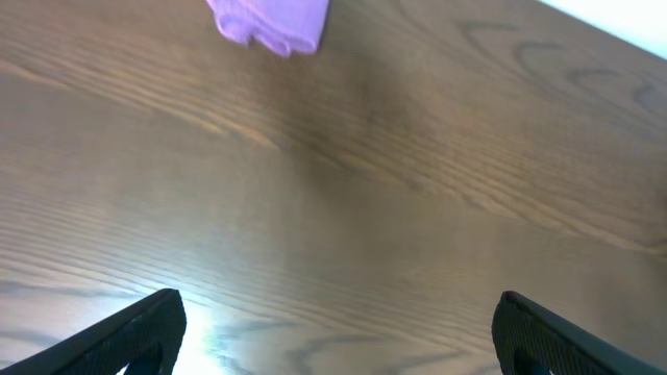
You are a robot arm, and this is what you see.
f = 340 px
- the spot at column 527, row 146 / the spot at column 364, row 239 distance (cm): 27.8
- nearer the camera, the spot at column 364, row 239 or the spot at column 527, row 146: spot at column 364, row 239
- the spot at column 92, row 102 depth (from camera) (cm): 34.0
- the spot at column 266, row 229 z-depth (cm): 36.9
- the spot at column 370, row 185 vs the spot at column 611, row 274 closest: spot at column 370, row 185
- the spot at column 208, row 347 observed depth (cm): 34.1
